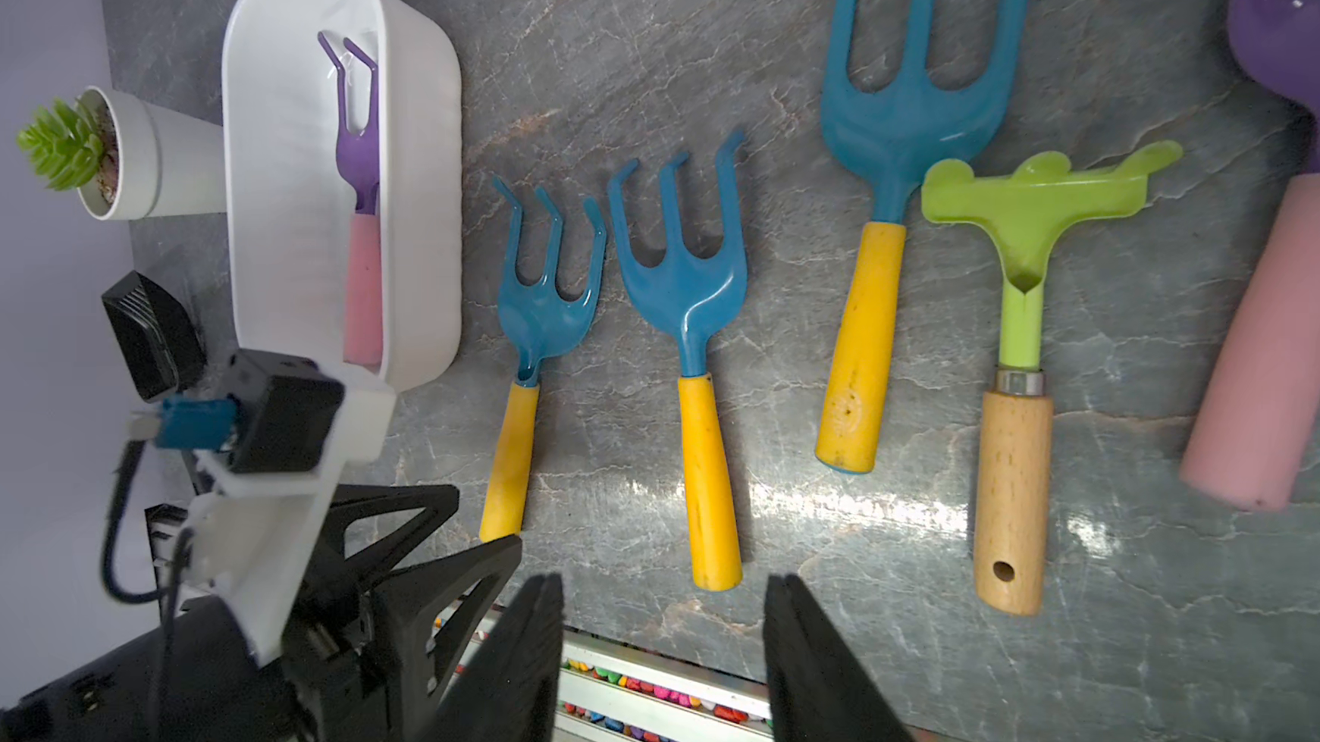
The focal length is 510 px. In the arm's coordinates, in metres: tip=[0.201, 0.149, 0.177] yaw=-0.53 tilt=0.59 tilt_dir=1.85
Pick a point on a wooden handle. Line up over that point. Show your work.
Wooden handle: pixel (1011, 528)
Where the gripper would land: (813, 407)
Gap right in the picture ~ 0.078 m
Gap up in the picture ~ -0.031 m
Picture right, in the arm's axes = (cos(yaw), sin(yaw)) = (cos(-0.53), sin(-0.53)) = (0.863, -0.506)
Picture up, in the arm's axes = (-sin(yaw), cos(yaw)) = (0.506, 0.863)
Move = gap right * picture right + gap up * picture up = 0.078 * (0.863, -0.506) + (-0.031) * (0.506, 0.863) = (0.052, -0.066) m
New position = tip + move = (0.201, 0.149) + (0.052, -0.066) = (0.253, 0.083) m
Length of the move = sqrt(0.052**2 + (-0.066)**2) = 0.084 m
Already lined up (within 0.02 m)? 0.084 >= 0.02, so no
